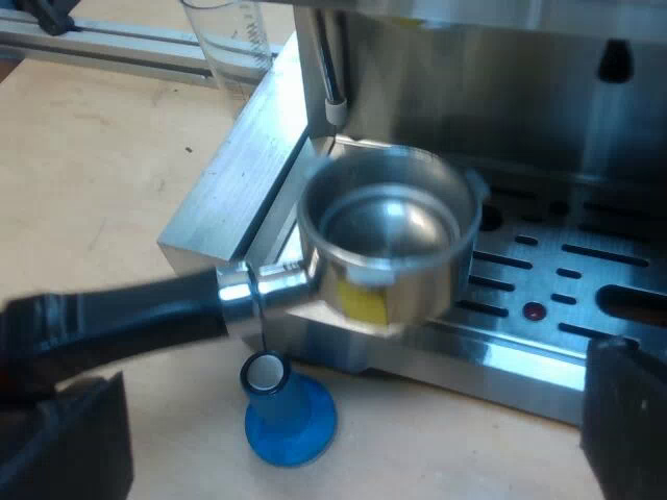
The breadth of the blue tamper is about 4.8 cm.
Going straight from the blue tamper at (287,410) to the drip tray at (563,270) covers 15.8 cm.
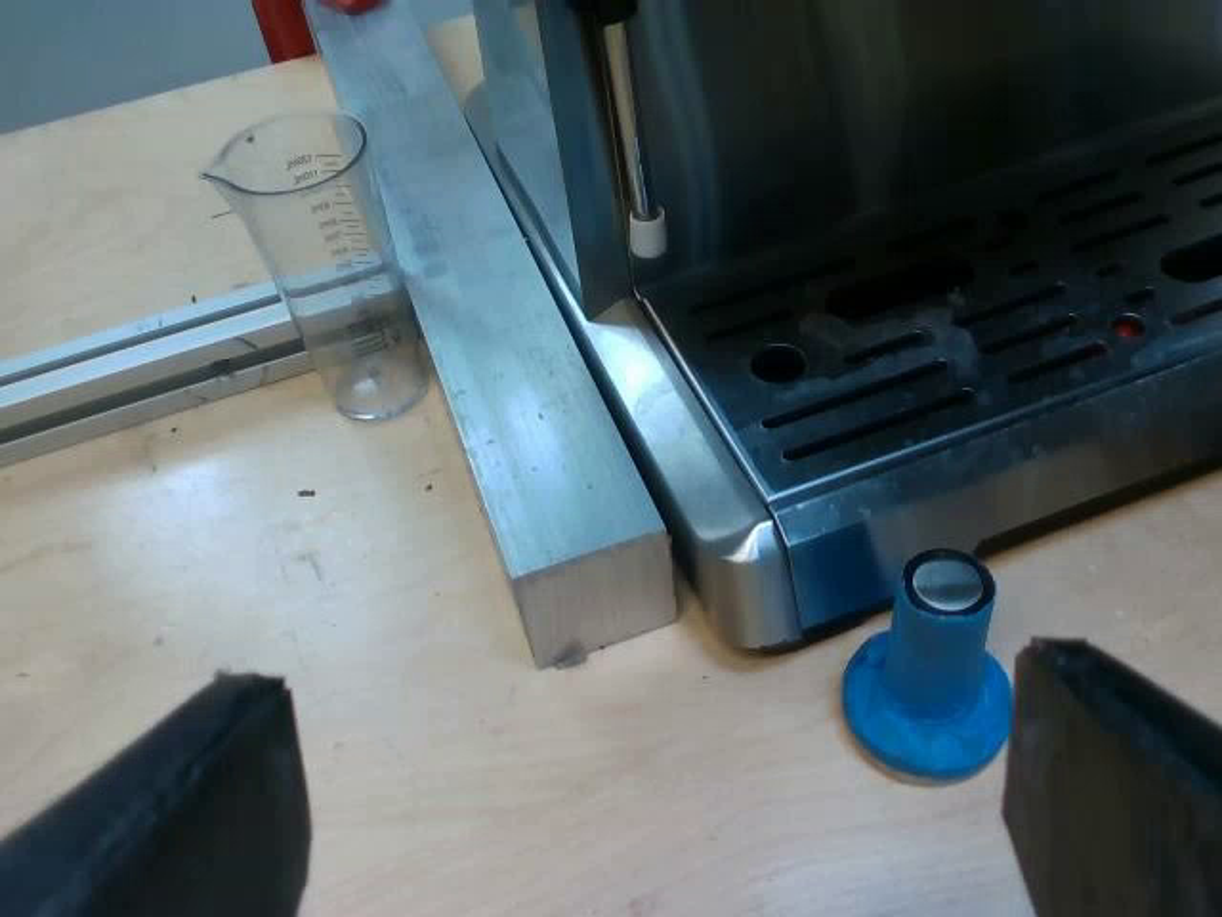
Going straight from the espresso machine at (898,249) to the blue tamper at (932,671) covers 17.4 cm.
